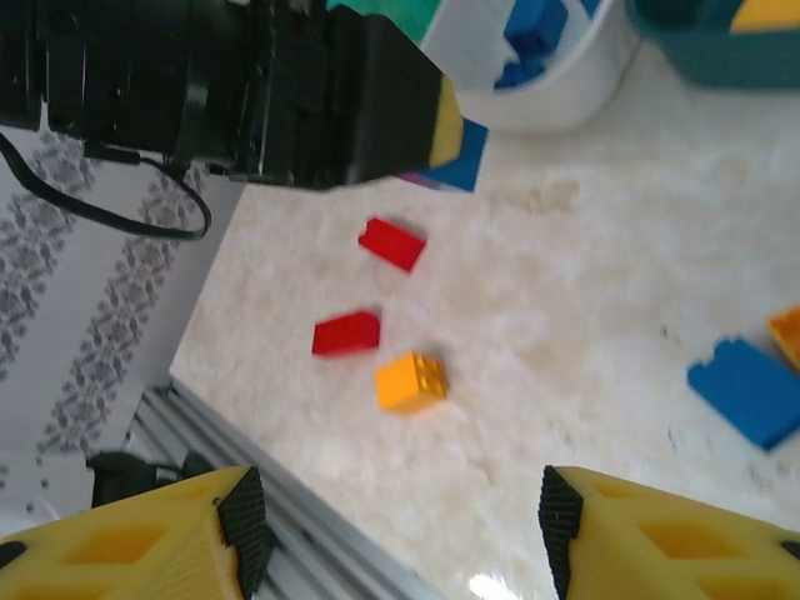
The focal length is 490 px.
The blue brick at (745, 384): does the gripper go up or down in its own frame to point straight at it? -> down
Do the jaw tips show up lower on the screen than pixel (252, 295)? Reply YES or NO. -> YES
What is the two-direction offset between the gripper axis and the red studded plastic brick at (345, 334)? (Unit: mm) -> 46 millimetres left, 133 millimetres down
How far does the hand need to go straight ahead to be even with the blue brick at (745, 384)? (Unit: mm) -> approx. 106 millimetres
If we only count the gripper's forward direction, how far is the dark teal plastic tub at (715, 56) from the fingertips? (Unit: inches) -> approx. 8 inches
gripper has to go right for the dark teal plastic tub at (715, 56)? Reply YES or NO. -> YES
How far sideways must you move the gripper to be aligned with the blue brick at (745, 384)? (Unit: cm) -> 15 centimetres right
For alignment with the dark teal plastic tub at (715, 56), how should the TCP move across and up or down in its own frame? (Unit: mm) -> 163 millimetres right, 79 millimetres up
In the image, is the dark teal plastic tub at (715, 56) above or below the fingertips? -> above
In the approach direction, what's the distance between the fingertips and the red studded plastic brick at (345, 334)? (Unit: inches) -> approx. 12 inches
